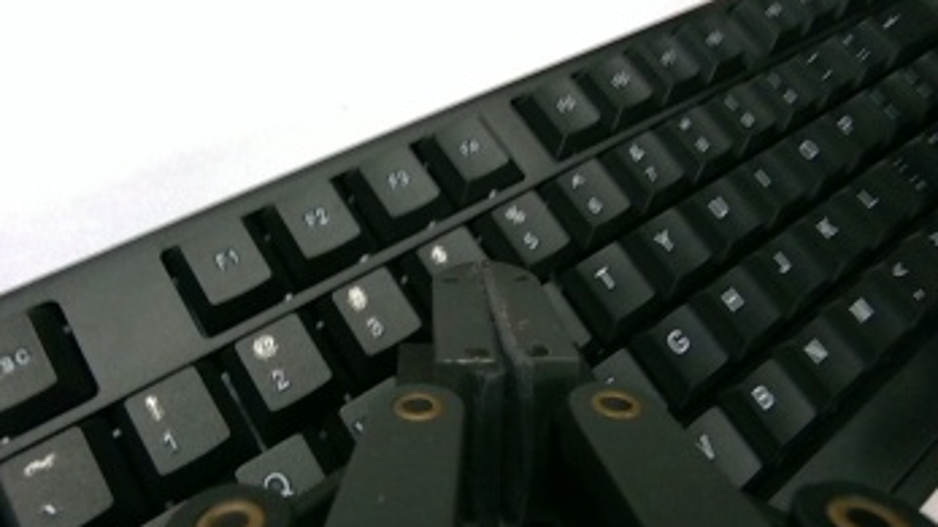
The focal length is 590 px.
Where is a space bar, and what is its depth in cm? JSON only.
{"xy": [893, 431], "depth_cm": 12.2}
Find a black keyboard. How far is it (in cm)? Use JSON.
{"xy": [733, 177], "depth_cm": 14.0}
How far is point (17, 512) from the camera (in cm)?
8.4
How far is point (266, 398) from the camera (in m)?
0.096
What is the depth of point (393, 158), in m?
0.120
